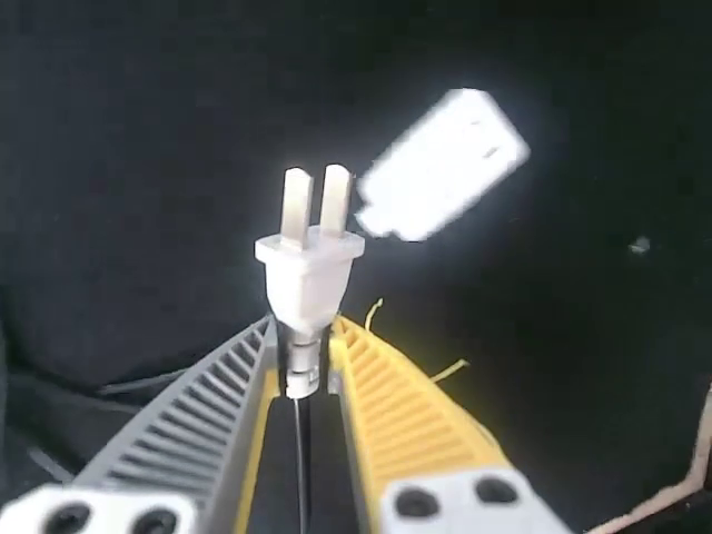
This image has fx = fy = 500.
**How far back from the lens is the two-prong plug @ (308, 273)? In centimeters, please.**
11.9

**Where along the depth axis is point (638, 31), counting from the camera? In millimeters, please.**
183

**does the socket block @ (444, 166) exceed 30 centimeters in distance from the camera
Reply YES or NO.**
NO

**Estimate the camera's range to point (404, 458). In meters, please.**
0.086

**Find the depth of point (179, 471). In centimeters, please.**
8.0

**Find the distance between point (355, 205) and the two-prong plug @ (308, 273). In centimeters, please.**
8.4

